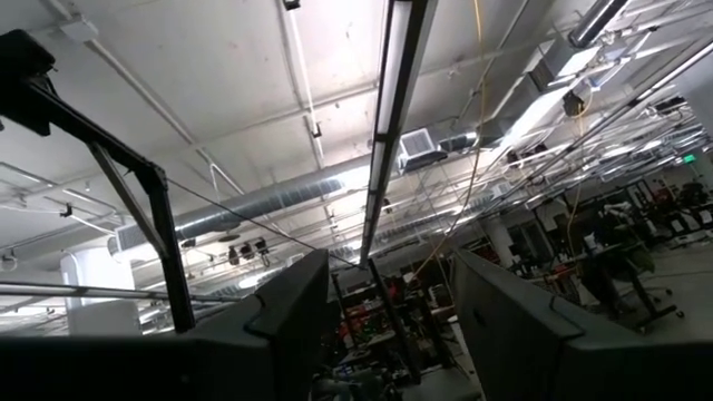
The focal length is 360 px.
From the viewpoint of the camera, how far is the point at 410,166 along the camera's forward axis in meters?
4.09

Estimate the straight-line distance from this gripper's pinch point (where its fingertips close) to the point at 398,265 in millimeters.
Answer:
5547

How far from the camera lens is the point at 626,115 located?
5232 mm

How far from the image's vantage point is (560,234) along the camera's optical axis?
5252mm

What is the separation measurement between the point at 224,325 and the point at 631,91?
20.873ft

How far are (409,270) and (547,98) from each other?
2.95 meters

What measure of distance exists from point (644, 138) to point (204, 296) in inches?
270.74

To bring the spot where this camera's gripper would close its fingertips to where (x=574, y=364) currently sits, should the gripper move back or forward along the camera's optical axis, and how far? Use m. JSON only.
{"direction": "back", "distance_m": 0.054}

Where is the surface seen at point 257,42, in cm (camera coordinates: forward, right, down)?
(233.9, -64.6, -103.4)

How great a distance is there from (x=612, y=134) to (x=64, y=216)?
23.223 feet

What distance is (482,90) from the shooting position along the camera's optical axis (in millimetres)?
3988

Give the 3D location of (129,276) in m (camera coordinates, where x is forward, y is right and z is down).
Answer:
(3.772, -2.387, 0.778)

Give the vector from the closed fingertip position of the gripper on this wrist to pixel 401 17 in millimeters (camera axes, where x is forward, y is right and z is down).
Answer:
(1458, 181, -823)

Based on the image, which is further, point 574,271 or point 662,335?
point 574,271

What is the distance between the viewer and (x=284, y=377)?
0.07 meters

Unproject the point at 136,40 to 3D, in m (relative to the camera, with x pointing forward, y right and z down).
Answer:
(2.033, -1.251, -0.916)

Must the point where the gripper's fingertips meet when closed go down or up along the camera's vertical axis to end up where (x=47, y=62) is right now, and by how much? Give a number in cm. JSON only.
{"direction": "up", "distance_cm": 21.8}

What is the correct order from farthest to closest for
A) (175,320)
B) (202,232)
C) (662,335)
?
(662,335) > (202,232) > (175,320)

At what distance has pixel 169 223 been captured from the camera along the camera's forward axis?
0.87 m

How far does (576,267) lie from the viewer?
5001 mm

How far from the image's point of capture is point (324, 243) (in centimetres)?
548.2

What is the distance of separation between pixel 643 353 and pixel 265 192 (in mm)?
3720

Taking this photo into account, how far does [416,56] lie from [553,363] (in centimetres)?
188.1

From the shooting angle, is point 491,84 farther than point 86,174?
Yes

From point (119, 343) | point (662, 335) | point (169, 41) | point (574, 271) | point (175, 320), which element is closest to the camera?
point (119, 343)

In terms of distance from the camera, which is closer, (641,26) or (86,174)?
(86,174)

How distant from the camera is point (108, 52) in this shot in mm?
2028
